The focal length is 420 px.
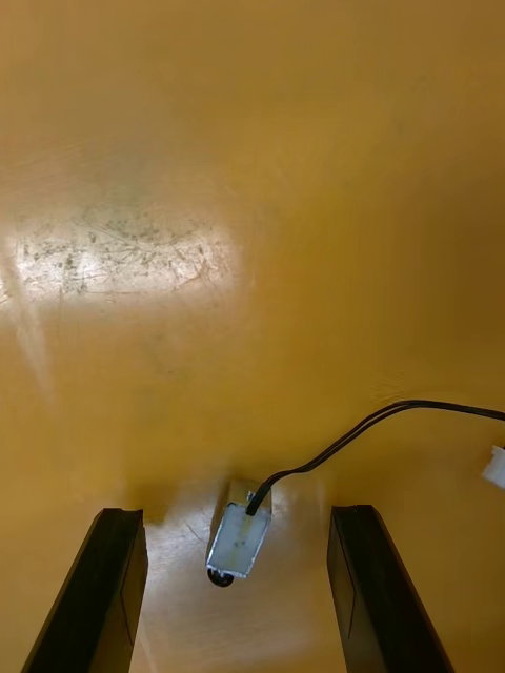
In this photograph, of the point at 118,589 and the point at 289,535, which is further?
the point at 289,535

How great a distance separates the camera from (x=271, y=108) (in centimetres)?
8.8

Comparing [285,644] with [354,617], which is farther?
[285,644]

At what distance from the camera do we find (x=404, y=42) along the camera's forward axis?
8.5cm

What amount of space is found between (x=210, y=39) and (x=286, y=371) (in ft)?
0.243

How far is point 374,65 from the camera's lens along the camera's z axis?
0.086 metres

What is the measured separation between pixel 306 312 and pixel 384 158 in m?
0.038

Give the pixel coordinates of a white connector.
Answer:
(495,464)

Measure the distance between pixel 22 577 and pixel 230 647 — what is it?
0.062 meters

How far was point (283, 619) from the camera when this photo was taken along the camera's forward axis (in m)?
0.114

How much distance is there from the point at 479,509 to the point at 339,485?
0.121 feet

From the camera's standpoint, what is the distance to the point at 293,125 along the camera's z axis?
0.290 feet

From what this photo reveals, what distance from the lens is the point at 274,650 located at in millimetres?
116

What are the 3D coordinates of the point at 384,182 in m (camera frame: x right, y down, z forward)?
(0.031, -0.032, 0.090)

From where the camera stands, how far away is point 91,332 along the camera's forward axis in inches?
3.89

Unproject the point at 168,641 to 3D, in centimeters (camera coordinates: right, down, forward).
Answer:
(-2.1, 9.0, 11.7)

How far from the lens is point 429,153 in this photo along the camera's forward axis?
0.291 feet
